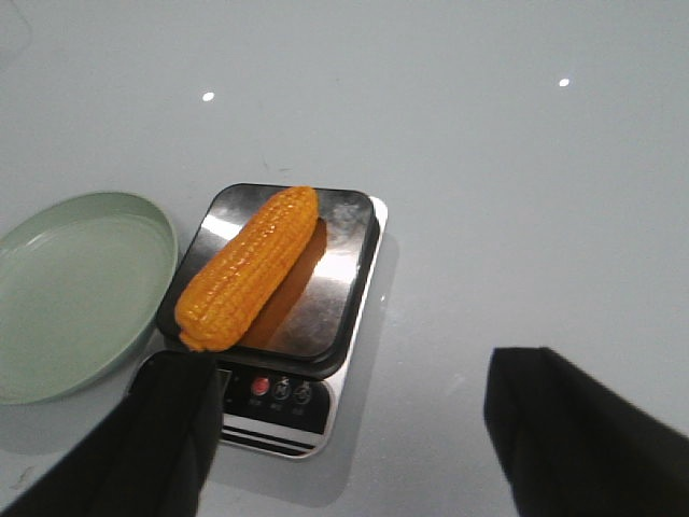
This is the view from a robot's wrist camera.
Q1. For my lab report, what is the width of the corn? Measure in mm.
A1. It measures about 43 mm.

Q2. How long is the corn please? Measure in mm.
A2. Maybe 135 mm.

Q3. What's the straight distance from the corn at (x=223, y=298) over to the scale at (x=283, y=374)? Measure in mm.
A3. It comes to 66 mm.

